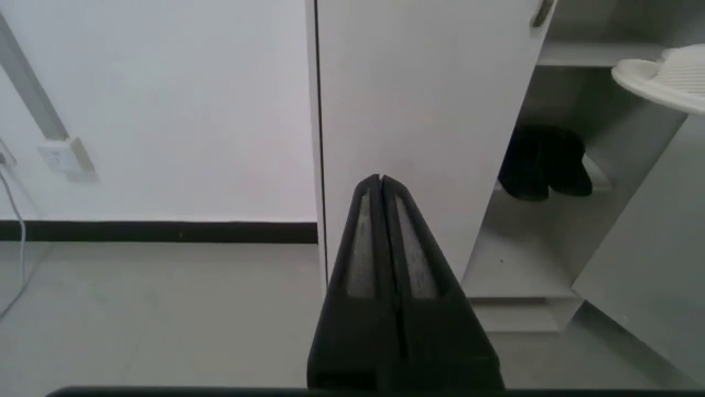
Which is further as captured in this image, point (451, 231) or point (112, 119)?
point (112, 119)

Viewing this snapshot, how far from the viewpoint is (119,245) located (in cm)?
96.1

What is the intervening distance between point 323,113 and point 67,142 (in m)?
0.66

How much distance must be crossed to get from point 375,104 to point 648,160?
0.44 metres

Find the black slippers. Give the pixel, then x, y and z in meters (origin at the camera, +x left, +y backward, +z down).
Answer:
[545, 163], at (-0.347, -0.638, -0.067)

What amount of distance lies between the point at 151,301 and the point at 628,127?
1015mm

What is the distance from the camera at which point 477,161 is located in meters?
0.50

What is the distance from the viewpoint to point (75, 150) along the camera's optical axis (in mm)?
778

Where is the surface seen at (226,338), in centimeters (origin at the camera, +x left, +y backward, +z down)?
(26.5, -77.7, 29.3)

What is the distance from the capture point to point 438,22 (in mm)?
380

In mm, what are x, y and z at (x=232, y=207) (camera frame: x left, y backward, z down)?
(290, -901, 15)

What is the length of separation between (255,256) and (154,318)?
0.852 ft

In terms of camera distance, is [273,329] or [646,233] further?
[273,329]

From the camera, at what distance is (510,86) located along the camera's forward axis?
0.43 metres

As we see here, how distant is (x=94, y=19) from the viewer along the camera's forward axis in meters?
0.63

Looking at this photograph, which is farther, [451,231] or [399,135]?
[451,231]

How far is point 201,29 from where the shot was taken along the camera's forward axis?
64.5 cm

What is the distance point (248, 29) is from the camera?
64.5cm
